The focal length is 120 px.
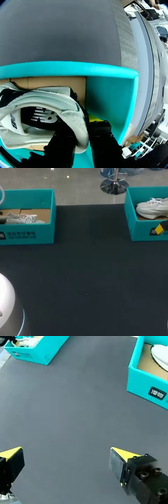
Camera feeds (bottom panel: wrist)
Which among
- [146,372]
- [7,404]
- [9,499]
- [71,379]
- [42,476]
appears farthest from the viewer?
[9,499]

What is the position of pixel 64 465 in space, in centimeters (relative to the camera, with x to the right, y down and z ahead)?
(-6.8, 17.0, 42.1)

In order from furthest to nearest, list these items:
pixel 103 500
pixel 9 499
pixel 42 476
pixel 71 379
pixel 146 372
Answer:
pixel 9 499
pixel 71 379
pixel 42 476
pixel 103 500
pixel 146 372

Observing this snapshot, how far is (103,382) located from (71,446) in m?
0.277

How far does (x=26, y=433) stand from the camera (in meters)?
0.497

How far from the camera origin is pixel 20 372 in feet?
2.042

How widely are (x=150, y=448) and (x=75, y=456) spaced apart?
0.265 m

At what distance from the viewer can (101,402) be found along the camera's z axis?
0.445 m

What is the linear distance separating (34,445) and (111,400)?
1.176 feet

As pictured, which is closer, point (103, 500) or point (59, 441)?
point (103, 500)

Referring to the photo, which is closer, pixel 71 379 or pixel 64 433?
pixel 64 433

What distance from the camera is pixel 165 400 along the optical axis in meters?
0.329

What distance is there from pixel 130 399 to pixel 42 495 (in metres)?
0.516

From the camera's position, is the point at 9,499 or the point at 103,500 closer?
the point at 103,500

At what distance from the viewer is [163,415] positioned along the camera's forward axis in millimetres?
371

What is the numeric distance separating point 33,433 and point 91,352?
18.52 inches

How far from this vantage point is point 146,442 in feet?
1.209

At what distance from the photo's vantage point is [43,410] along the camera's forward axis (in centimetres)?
50.3

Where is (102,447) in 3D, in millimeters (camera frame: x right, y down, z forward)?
(65, 96, 404)

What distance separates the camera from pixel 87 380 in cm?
48.3

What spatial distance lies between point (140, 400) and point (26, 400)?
1.704ft

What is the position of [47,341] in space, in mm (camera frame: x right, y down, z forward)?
(-170, -387, 481)

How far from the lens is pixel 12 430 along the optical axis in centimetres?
52.5
